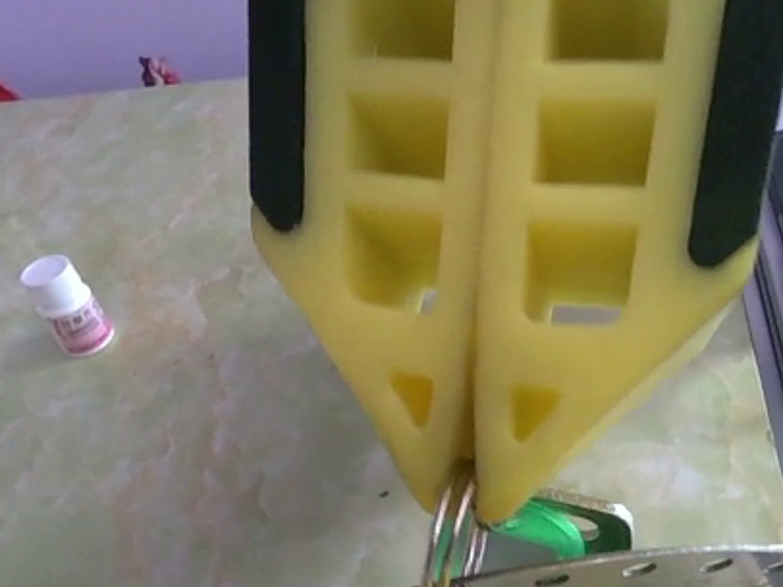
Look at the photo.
Width across the small vial, please.
2.6 cm
Can u tell how long the small vial is
5.6 cm
Checking: how far is the small vial from my camera right now?
40.6 cm
